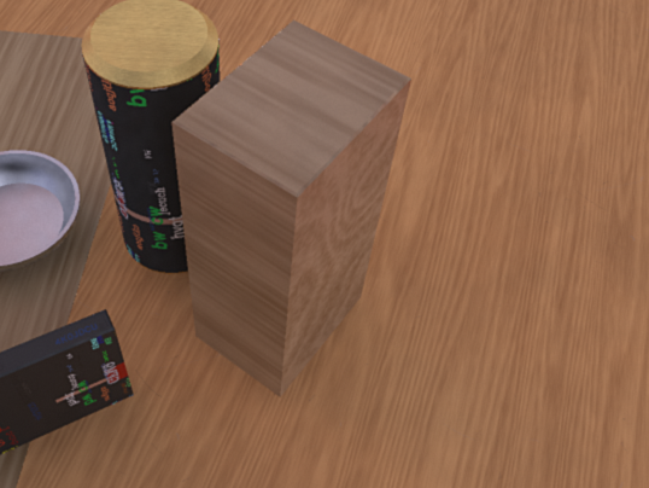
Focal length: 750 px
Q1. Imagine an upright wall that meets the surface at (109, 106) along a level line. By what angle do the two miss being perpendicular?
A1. 90°

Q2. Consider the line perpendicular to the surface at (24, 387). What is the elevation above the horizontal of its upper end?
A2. 0°

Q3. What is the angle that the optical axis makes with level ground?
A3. 54°

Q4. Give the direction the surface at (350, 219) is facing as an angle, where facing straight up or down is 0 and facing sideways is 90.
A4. 90°

